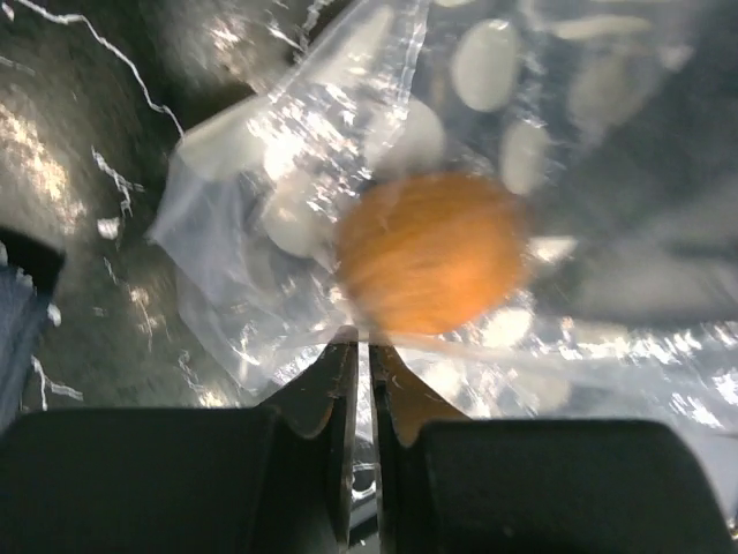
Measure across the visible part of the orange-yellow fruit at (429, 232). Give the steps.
Actual size ≈ 5.4 cm
Edge pixels: (426, 175), (435, 332)
Apparent size = √((435 − 426)² + (332 − 175)²) = 157 px
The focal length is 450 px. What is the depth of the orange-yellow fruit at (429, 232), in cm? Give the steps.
Distance from the camera = focal length × actual size ÷ apparent size = 450 × 5.4 ÷ 157 = 15.5 cm
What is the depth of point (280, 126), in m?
0.141
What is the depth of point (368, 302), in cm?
15.2
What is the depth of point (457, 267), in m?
0.146
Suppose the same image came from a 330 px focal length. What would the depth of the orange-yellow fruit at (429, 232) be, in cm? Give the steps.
Distance from the camera = focal length × actual size ÷ apparent size = 330 × 5.4 ÷ 157 = 11.4 cm
